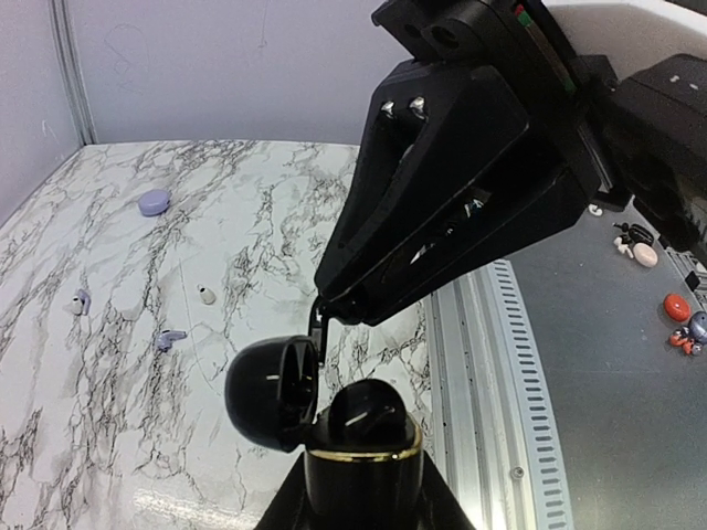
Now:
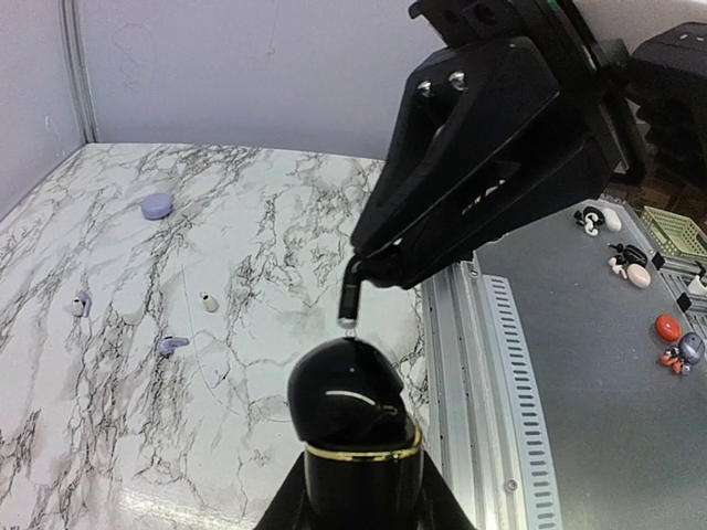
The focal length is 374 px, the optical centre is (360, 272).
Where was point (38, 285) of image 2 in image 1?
[38, 286]
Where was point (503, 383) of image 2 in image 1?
[507, 367]
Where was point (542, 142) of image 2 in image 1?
moved
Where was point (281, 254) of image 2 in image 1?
[278, 244]
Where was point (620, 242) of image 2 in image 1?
[625, 221]
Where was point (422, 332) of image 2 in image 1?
[423, 318]
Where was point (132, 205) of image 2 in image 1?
[129, 203]
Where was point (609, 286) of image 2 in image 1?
[615, 266]
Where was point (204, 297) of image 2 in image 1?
[201, 290]
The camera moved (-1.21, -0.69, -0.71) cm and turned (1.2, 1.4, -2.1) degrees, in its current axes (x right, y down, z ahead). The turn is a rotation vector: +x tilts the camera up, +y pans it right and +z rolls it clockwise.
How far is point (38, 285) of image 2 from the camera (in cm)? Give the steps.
Match in image 1: (38, 286)
Lens distortion: too large to triangulate
Depth ≈ 36.3 cm
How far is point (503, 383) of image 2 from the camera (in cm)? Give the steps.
Match in image 1: (507, 367)
Lens distortion: too large to triangulate
Depth ≈ 36.4 cm
